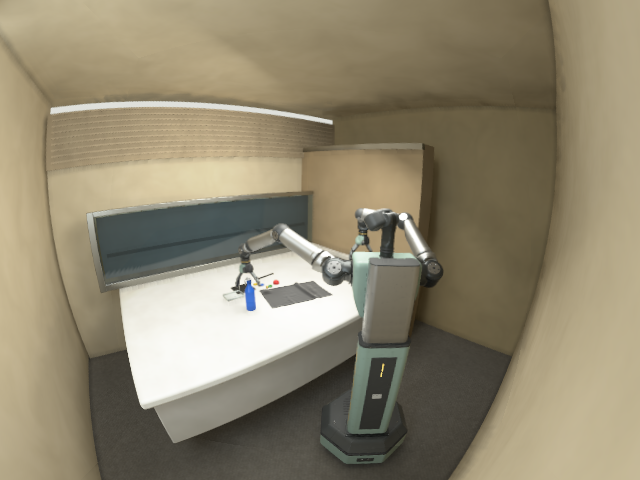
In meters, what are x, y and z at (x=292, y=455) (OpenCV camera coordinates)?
(-0.171, 1.339, 1.290)

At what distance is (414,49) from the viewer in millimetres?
1189

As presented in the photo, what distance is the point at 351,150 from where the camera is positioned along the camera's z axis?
2515 mm

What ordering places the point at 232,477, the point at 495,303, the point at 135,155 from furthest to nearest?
the point at 495,303
the point at 135,155
the point at 232,477

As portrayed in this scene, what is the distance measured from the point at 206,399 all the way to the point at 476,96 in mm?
2834

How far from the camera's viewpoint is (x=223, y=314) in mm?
1611

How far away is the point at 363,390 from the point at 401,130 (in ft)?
8.49

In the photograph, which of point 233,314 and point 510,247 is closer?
point 233,314

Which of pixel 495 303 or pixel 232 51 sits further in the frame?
pixel 495 303

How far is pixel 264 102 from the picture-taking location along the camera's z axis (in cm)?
256.4

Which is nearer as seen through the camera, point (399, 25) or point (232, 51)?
point (399, 25)

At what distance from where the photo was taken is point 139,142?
182.3 cm

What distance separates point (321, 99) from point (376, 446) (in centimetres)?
290.4

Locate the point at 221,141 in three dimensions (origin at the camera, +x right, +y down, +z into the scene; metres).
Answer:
(-0.949, -0.949, 2.353)

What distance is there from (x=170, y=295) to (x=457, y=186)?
8.909 feet

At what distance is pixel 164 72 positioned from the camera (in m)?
1.41

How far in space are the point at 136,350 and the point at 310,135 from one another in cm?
280.6

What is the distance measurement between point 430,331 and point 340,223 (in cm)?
155.6

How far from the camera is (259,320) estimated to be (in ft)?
5.17

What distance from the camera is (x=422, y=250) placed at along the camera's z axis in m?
1.25

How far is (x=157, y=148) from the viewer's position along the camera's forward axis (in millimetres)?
1956

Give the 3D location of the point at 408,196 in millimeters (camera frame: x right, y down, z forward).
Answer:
(739, -363, 2144)

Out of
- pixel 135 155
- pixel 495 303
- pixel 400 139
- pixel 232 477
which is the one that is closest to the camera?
pixel 232 477
